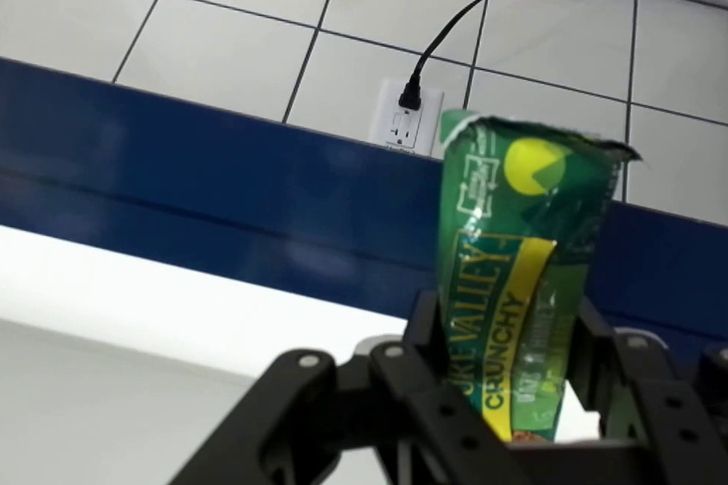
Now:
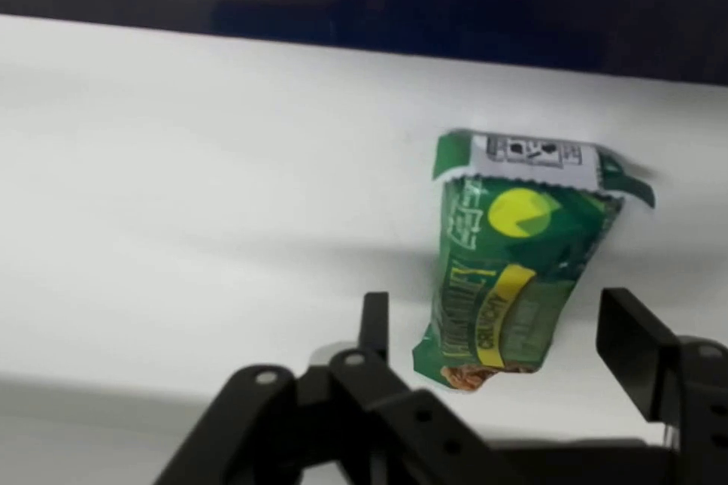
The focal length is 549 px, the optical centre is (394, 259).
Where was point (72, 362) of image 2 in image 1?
[102, 335]
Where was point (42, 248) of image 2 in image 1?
[90, 300]
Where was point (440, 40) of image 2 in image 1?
[340, 298]
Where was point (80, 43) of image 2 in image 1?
[128, 260]
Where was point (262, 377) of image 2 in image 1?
on the gripper
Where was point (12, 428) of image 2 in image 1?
[53, 360]
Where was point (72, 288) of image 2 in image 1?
[108, 315]
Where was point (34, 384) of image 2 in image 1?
[71, 337]
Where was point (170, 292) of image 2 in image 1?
[176, 329]
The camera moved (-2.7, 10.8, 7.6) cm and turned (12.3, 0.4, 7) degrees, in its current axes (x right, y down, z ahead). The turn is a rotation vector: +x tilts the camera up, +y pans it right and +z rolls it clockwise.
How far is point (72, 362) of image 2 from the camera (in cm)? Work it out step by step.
In image 1: (102, 335)
Lens distortion: small
Without the rotation = (102, 335) rotated by (-12.3, -0.4, -7) degrees = (98, 500)
Parallax in y = 500 − 362 = 138 px
Pixels from centre = 500 − 259 = 241 px
Depth = (focal length × move down − pixels from centre × move ahead) ÷ parallax = (549 × 10.8 − 241 × 7.6) ÷ 138 = (5929.2 − 1831.6) ÷ 138 = 4097.6 ÷ 138 = 29.7 cm
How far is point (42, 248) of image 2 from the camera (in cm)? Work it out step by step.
In image 1: (90, 300)
Lens distortion: small
Without the rotation = (90, 300) rotated by (-12.3, -0.4, -7) degrees = (85, 462)
Parallax in y = 462 − 248 = 214 px
Pixels from centre = 462 − 259 = 203 px
Depth = (focal length × move down − pixels from centre × move ahead) ÷ parallax = (549 × 10.8 − 203 × 7.6) ÷ 214 = (5929.2 − 1542.8) ÷ 214 = 4386.4 ÷ 214 = 20.5 cm
